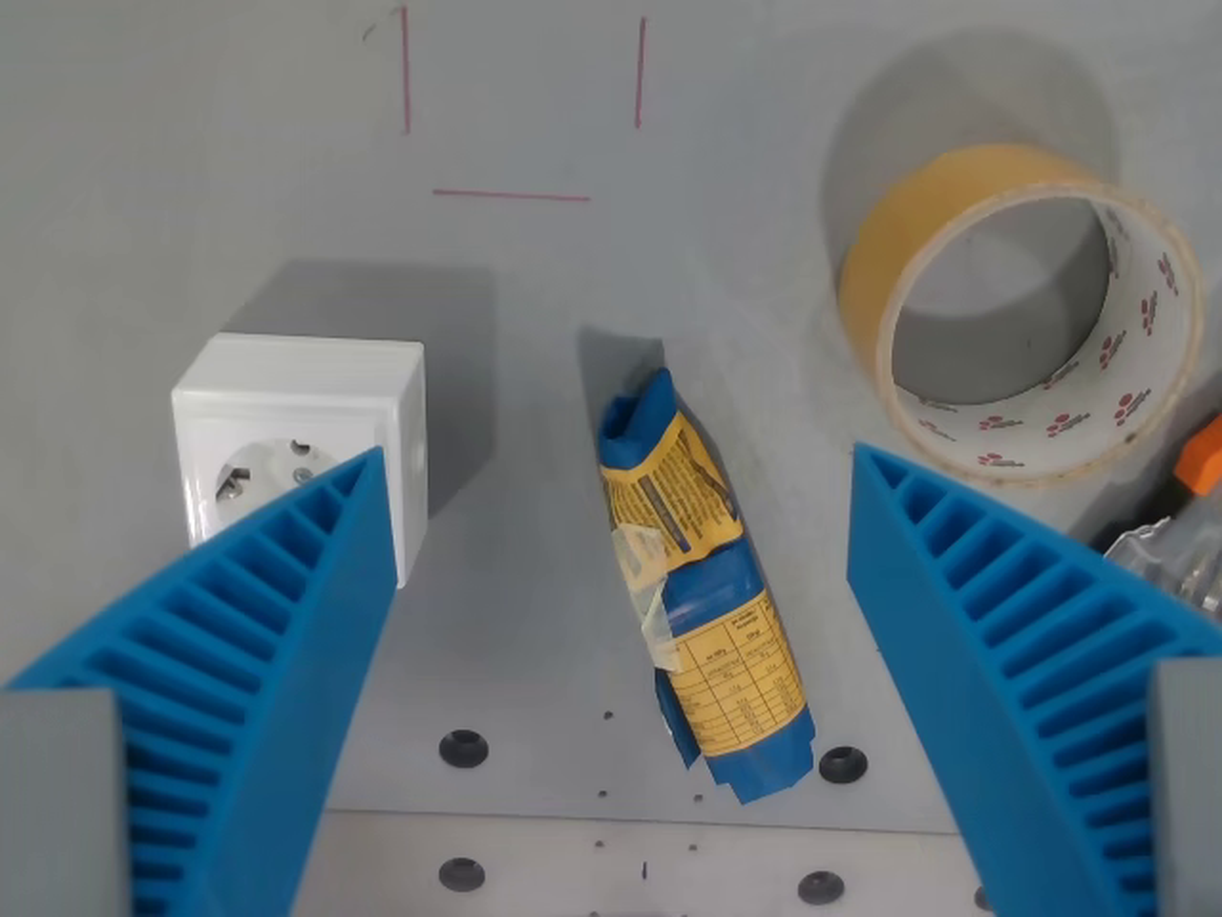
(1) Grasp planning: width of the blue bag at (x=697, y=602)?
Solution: 4.2 cm
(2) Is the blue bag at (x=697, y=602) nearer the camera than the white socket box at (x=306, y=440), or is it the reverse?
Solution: the white socket box
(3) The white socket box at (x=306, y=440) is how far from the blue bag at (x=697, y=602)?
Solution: 13.2 cm
